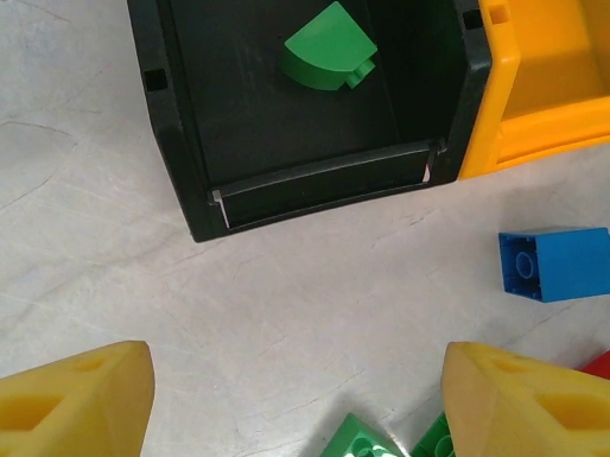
**Question:** From where this photo was taken, how far away is the black bin at [177, 119]?
A: 14.9 centimetres B: 49.3 centimetres C: 8.2 centimetres D: 27.1 centimetres
**Answer:** A

**Question:** Can you confirm the jaws are lined up with the black bin at [177, 119] to within 3 centimetres?
A: Yes B: No
**Answer:** B

